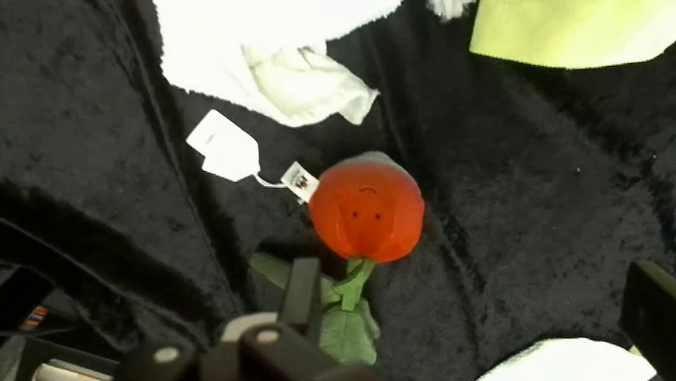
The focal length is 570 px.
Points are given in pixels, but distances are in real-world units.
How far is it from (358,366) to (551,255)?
0.410 metres

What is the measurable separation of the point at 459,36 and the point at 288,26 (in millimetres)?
135

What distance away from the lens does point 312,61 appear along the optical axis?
354 mm

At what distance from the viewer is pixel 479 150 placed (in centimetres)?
43.2

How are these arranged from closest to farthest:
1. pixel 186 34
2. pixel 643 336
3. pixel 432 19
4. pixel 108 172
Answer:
pixel 643 336
pixel 186 34
pixel 432 19
pixel 108 172

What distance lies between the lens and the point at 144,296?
0.450 meters

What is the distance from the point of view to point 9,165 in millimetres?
428

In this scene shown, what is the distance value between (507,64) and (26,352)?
2.983 feet

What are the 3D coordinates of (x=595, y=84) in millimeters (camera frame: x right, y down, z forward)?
(191, -79, 414)

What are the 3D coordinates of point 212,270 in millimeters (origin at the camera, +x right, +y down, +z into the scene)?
(-101, 64, 462)

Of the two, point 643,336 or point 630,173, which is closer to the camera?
point 643,336

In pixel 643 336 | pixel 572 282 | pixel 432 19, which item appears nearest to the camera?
pixel 643 336

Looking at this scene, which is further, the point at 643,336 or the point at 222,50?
the point at 222,50

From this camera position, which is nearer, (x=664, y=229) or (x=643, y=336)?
(x=643, y=336)

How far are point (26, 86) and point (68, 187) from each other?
7.6 cm

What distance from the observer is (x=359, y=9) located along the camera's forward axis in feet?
1.077

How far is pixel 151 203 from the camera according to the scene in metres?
0.441

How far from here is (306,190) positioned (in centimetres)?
42.5

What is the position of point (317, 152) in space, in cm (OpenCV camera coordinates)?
(-1.5, -2.9, 42.9)

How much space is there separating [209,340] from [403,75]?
0.877 ft

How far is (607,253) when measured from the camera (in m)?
0.468

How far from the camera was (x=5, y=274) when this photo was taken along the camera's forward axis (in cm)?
42.5

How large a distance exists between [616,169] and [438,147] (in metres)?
0.144
